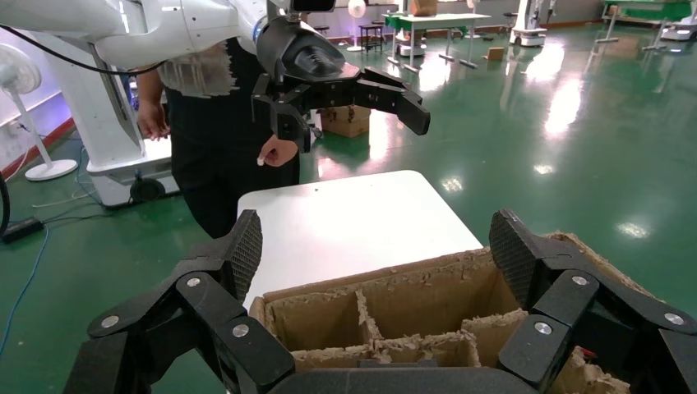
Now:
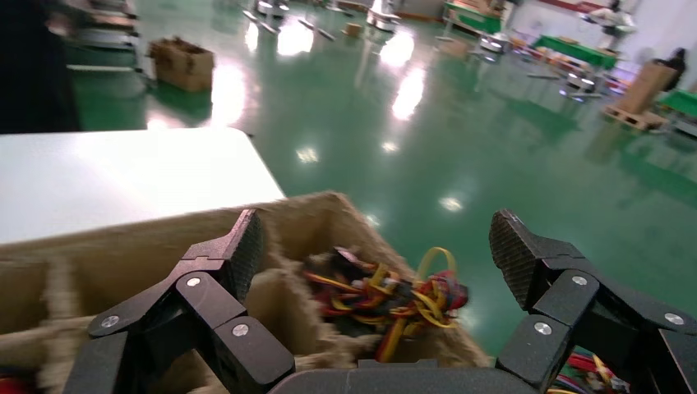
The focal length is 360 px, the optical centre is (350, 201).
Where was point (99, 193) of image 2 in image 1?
[315, 233]
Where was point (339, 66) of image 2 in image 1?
[483, 91]
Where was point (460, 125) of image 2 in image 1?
[639, 136]
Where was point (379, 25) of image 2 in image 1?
[523, 43]
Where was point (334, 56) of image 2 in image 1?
[477, 82]
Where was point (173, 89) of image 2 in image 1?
[337, 136]
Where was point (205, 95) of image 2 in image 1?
[363, 139]
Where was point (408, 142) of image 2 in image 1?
[569, 162]
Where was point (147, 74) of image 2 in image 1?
[317, 127]
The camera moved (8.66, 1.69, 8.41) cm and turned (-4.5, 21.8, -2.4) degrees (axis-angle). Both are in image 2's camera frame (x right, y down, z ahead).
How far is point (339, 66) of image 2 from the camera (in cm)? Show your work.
Match in image 1: (483, 91)
Lens distortion: small
Corrected for the turn = (483, 91) rotated by (4.5, -21.8, 2.4) degrees = (347, 70)
Disparity in x = 347 − 339 = 8 px, too small to triangulate
Estimated depth ≈ 372.8 cm
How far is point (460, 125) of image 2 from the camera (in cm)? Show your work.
Match in image 1: (639, 136)
Lens distortion: small
Corrected for the turn = (639, 136) rotated by (4.5, -21.8, 2.4) degrees = (464, 129)
Disparity in x = 464 − 460 = 4 px, too small to triangulate
Estimated depth ≈ 320.4 cm
